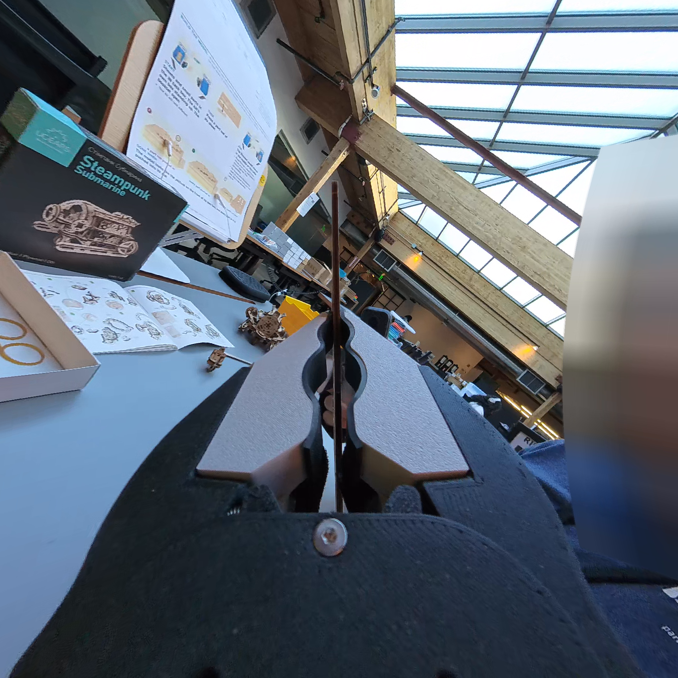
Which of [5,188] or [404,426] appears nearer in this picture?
[404,426]

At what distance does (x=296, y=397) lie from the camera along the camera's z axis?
8.4 centimetres

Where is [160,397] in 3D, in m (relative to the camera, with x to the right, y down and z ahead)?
(-0.205, 0.068, 0.327)

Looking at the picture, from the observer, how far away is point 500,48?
4.004 meters

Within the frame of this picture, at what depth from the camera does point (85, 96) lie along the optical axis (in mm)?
2498

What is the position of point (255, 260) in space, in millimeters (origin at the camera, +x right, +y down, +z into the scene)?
(-1073, -1009, 3671)

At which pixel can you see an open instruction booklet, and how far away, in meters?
(128, 319), 0.383 meters

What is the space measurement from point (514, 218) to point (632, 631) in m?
5.110

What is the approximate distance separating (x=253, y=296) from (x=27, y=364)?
70.4cm

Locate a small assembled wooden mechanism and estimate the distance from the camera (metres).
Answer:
(265, 326), 0.650 metres

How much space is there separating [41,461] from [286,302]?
65.4 cm

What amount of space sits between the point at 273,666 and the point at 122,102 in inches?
22.66

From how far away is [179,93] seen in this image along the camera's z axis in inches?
17.30

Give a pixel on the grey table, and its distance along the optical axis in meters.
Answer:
[110, 440], 0.249 meters

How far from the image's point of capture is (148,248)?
1.487ft

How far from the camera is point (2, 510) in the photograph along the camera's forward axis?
170mm

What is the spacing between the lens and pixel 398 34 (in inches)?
161.05

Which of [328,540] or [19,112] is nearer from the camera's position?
[328,540]

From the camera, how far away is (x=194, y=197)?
1.738 feet

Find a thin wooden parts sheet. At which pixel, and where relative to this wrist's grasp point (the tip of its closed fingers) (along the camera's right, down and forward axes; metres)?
(335, 279), offset (-0.001, -0.015, -0.014)

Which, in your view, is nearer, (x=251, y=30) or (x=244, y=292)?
(x=244, y=292)
